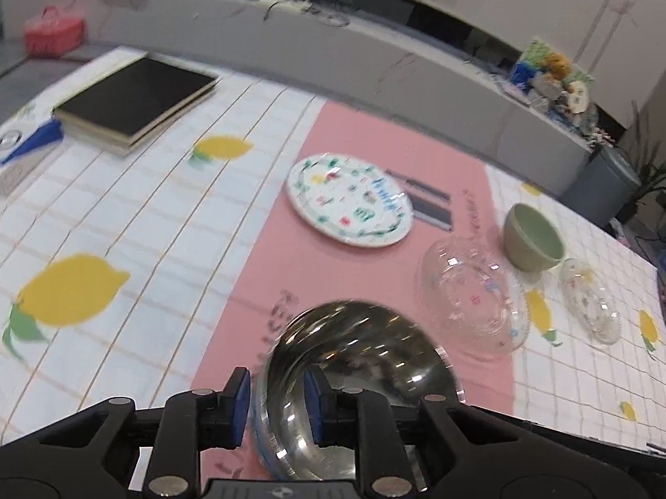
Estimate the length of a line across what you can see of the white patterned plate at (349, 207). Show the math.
Real span ~ 14.5 cm
Edges: (290, 171), (410, 229)
Apparent span = sqrt((410 - 290)**2 + (229 - 171)**2) = 133 px
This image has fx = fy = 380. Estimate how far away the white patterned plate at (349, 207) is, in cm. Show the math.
Distance = focal length * real span / apparent span = 380 * 14.5 / 133 = 41.4 cm
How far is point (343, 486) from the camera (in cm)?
6.1
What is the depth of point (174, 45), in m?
1.370
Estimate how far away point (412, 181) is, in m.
0.466
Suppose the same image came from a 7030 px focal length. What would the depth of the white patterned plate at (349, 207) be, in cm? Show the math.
Distance = focal length * real span / apparent span = 7030 * 14.5 / 133 = 766.4 cm
